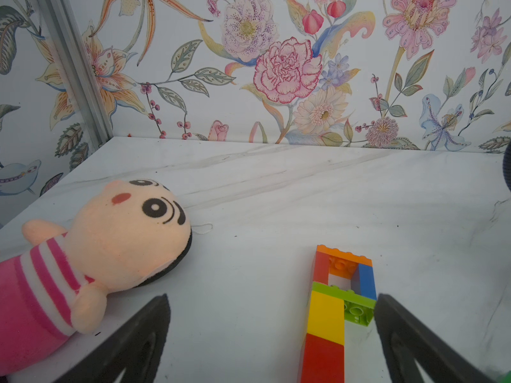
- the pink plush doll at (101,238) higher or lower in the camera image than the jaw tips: higher
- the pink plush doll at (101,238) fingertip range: 16.8 centimeters
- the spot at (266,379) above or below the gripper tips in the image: below
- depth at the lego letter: 19.2 centimeters
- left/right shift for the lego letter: right by 4.8 centimeters
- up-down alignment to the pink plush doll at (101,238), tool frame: down by 3.0 centimeters
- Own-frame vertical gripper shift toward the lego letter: down
